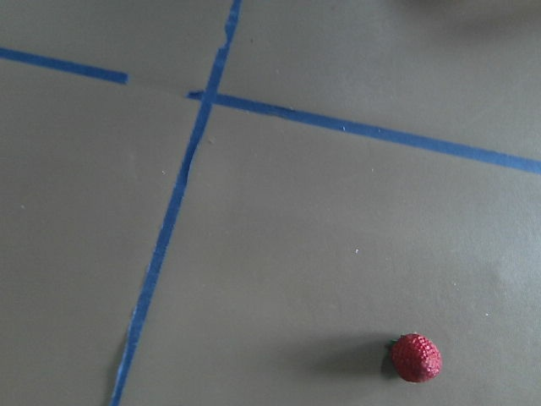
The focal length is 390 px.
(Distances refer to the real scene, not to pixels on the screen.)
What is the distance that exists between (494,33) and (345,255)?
21.8 centimetres

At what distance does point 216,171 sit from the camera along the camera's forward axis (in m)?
0.307

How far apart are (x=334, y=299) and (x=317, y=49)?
200 millimetres

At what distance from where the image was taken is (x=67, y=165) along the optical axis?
0.316 m

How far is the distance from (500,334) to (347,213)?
0.135 m

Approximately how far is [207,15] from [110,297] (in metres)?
0.243

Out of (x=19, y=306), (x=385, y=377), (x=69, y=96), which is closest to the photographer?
(x=385, y=377)

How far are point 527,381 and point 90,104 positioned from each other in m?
0.389

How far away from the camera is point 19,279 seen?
301mm

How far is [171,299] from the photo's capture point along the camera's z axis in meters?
0.291

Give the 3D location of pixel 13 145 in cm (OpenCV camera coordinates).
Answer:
(-21.3, -4.6, 32.2)

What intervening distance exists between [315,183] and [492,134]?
141 millimetres

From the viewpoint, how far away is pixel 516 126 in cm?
30.1

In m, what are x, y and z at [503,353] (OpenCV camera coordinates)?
(0.162, 0.106, 0.272)

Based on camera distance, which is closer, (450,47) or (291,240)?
(291,240)

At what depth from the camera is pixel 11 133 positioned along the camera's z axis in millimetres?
324

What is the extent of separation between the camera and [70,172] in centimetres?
31.4

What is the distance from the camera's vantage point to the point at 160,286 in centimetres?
29.3

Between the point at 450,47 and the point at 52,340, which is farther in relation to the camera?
the point at 450,47

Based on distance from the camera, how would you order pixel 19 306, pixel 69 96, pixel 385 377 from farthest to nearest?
pixel 69 96
pixel 19 306
pixel 385 377

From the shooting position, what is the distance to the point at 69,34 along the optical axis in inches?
13.29

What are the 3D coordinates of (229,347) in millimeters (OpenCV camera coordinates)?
(-30, 105, 283)
